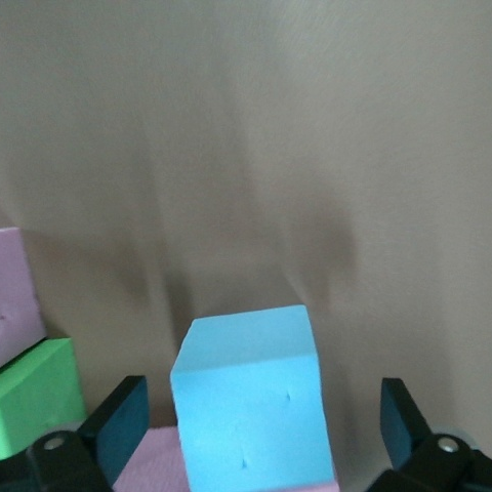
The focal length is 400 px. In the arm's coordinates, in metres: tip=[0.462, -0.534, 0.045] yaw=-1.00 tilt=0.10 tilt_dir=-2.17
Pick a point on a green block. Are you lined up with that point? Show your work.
Green block: at (19, 395)
Going straight down, the gripper lands at: (264, 400)
Offset right in the picture ≈ -0.104 m
Offset up in the picture ≈ 0.003 m
Picture right, in the arm's axes = (cos(yaw), sin(yaw)) = (cos(-1.00), sin(-1.00)) = (0.540, -0.841)
Picture up, in the arm's axes = (-sin(yaw), cos(yaw)) = (0.841, 0.540)
Move = offset right * picture right + offset up * picture up = -0.104 * (0.540, -0.841) + 0.003 * (0.841, 0.540) = (-0.054, 0.089) m
New position = tip + move = (0.462, -0.534) + (-0.054, 0.089) = (0.408, -0.445) m
Length of the move = sqrt((-0.054)^2 + 0.089^2) = 0.104 m
Lined up (within 0.02 m)? 0.104 >= 0.02, so no
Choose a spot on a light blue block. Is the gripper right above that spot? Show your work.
Light blue block: at (249, 405)
Going straight down, the gripper lands at: (264, 400)
Offset right in the picture ≈ -0.005 m
Offset up in the picture ≈ 0.007 m
Picture right, in the arm's axes = (cos(yaw), sin(yaw)) = (cos(-1.00), sin(-1.00)) = (0.540, -0.841)
Picture up, in the arm's axes = (-sin(yaw), cos(yaw)) = (0.841, 0.540)
Move = offset right * picture right + offset up * picture up = -0.005 * (0.540, -0.841) + 0.007 * (0.841, 0.540) = (0.003, 0.008) m
New position = tip + move = (0.462, -0.534) + (0.003, 0.008) = (0.465, -0.526) m
Length of the move = sqrt(0.003^2 + 0.008^2) = 0.009 m
Lined up (within 0.02 m)? 0.009 < 0.02, so yes
